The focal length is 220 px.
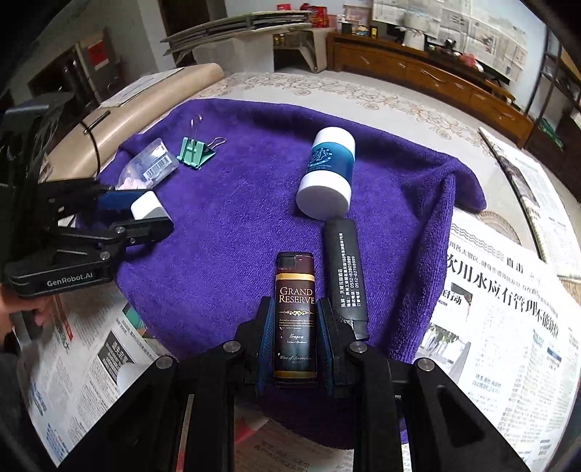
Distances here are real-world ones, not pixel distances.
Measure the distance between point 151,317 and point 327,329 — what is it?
9.0cm

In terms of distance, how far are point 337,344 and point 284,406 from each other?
5.4 cm

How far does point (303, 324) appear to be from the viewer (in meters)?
0.111

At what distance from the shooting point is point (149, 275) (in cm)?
14.3

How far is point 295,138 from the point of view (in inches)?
8.21

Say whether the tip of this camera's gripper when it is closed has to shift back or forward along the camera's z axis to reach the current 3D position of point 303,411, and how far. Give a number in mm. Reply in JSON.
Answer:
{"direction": "back", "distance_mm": 34}

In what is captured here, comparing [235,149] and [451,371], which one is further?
[235,149]

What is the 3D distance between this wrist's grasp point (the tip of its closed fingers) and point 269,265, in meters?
0.034

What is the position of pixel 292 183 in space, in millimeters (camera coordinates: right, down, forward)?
(-2, -53, 179)

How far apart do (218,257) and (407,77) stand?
1.954m

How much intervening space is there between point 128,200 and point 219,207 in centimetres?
9.0

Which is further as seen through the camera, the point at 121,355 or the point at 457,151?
the point at 457,151

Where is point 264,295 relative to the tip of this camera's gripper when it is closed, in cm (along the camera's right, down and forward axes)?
(-2.0, -0.7, 0.5)

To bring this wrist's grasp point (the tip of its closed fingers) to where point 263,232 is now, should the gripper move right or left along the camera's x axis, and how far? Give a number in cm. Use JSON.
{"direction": "left", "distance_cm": 2.3}

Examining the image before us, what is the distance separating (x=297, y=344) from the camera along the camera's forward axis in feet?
0.342

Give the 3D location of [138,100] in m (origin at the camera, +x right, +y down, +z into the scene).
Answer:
(-0.314, -0.297, 0.294)

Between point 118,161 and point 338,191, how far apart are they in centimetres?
25.1

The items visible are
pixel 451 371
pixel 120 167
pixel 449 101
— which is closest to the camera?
pixel 451 371

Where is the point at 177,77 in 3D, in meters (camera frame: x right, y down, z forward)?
(-0.257, -0.375, 0.334)

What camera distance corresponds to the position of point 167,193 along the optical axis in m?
0.187

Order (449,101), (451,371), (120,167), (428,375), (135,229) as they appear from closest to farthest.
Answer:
(428,375) < (451,371) < (135,229) < (120,167) < (449,101)

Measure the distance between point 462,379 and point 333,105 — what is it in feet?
1.113

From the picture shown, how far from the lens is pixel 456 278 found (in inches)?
5.28

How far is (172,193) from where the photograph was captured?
187mm

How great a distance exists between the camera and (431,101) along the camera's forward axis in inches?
46.63

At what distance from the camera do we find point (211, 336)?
0.397 ft
